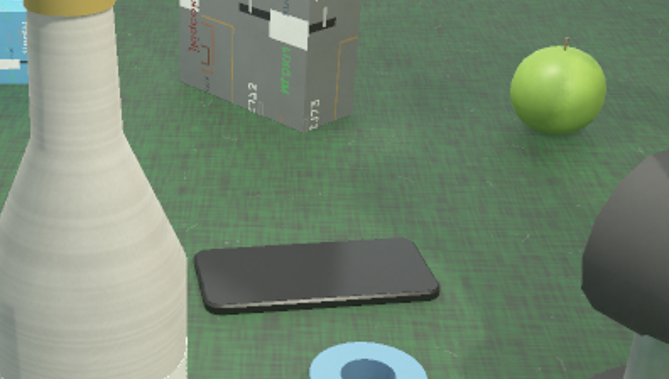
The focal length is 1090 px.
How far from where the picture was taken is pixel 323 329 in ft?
2.307

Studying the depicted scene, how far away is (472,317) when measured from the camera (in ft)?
2.389

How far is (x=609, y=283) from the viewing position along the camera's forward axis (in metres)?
0.541

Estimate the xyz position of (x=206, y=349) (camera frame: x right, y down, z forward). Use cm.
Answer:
(-7.9, 10.0, 67.3)

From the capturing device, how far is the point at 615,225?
21.04 inches

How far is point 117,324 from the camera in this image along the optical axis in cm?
36.8

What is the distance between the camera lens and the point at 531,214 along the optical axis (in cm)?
86.9

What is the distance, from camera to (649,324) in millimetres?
531

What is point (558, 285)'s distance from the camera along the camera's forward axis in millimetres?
773

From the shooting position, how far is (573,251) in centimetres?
81.8
